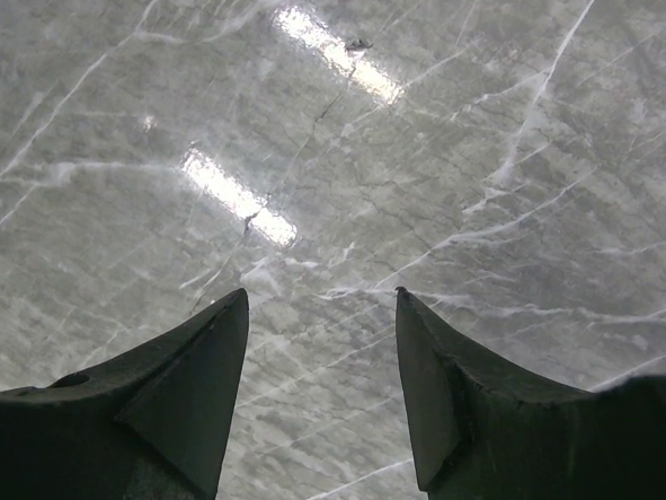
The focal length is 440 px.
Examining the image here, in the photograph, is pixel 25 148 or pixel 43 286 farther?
pixel 43 286

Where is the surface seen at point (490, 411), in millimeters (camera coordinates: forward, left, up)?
(56, -20, -20)

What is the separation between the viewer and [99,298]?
0.927ft

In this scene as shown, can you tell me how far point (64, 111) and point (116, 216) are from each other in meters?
0.067

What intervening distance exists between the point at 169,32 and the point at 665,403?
265 mm

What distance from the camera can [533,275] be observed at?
0.225 m

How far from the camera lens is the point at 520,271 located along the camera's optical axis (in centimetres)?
22.6

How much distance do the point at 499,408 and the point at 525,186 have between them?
18.6cm

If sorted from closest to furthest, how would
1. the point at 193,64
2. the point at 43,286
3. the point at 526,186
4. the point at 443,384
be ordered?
the point at 443,384 < the point at 526,186 < the point at 193,64 < the point at 43,286

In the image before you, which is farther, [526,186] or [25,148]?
[25,148]

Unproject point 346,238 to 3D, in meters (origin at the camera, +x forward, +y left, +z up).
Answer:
(0.241, -0.007, 0.006)

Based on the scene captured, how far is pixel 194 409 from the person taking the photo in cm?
9.5

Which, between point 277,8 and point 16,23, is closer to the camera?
point 277,8

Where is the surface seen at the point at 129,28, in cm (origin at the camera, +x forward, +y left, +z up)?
(23.9, 11.1, 12.1)

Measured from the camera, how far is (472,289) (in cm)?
23.3

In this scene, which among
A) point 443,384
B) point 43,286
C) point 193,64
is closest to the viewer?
point 443,384

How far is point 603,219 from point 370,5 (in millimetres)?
153

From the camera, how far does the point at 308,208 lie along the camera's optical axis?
0.791ft

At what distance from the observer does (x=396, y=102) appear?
0.721 feet

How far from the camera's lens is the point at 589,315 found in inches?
8.79

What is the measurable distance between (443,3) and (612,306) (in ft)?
0.556

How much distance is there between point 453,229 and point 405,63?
0.281 ft

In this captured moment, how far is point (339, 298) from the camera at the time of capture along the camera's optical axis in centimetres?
24.9
